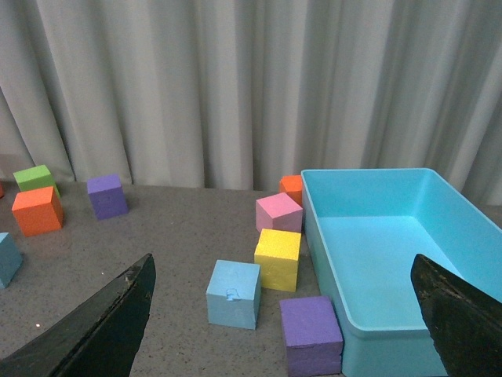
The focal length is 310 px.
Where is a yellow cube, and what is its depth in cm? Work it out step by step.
Location: (278, 247)
Edge pixels: (273, 288), (279, 231)
Apparent size = √((279 - 273)² + (288 - 231)²) = 57 px
Physical size ≈ 8.2 cm
Distance from the camera = focal length · physical size / apparent size = 310 · 8.2 / 57 = 44.6 cm
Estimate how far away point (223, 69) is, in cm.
57.7
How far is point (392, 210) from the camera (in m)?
0.60
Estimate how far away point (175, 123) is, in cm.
63.1
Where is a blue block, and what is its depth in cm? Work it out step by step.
Location: (234, 288)
Edge pixels: (229, 326), (237, 262)
Apparent size = √((237 - 229)² + (326 - 262)²) = 64 px
Physical size ≈ 8.1 cm
Distance from the camera = focal length · physical size / apparent size = 310 · 8.1 / 64 = 39.2 cm
